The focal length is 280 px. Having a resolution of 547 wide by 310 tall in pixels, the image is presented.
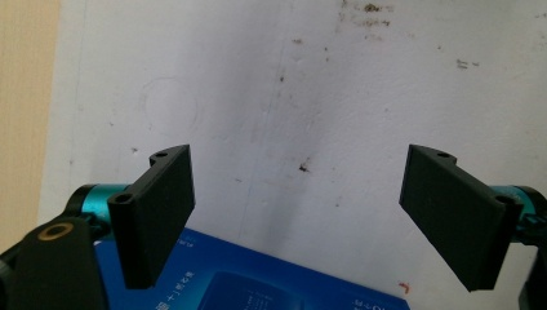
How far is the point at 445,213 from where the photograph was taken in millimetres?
86

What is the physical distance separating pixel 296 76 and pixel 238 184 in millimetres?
104

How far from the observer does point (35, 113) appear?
0.916 ft

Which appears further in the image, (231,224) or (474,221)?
(231,224)

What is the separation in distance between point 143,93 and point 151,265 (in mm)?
211

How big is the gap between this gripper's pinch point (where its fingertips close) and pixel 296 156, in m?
0.12

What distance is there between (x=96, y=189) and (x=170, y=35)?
0.20 meters

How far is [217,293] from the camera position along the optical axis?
18.9 cm

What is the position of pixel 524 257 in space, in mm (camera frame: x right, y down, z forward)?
(204, 83, 226)

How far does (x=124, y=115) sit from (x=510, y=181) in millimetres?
329

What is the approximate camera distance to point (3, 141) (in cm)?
28.9

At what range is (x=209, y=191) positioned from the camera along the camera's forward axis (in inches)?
9.95

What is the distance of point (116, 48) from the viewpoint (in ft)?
0.81

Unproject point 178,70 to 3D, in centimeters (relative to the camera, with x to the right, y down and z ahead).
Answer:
(-8.2, -7.3, 24.1)

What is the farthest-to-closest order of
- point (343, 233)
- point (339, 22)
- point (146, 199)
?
point (343, 233) → point (339, 22) → point (146, 199)

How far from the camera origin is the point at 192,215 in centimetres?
25.8

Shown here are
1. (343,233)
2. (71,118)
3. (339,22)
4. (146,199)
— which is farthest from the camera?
(71,118)

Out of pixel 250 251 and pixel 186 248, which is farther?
pixel 250 251

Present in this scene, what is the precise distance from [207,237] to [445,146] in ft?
0.71

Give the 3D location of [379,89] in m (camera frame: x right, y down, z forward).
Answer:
(0.084, -0.052, 0.221)

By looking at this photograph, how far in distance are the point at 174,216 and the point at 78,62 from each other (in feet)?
0.80

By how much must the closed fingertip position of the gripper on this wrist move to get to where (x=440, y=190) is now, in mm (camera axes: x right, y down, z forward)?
(44, 4, -25)

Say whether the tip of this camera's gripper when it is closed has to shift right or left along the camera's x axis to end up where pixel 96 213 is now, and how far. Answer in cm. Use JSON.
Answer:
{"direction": "left", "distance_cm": 5.7}

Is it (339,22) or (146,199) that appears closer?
(146,199)

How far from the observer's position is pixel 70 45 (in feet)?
0.83

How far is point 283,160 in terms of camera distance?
0.786ft

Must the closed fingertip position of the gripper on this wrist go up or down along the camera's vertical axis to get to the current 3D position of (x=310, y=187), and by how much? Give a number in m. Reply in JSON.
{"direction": "down", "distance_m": 0.021}
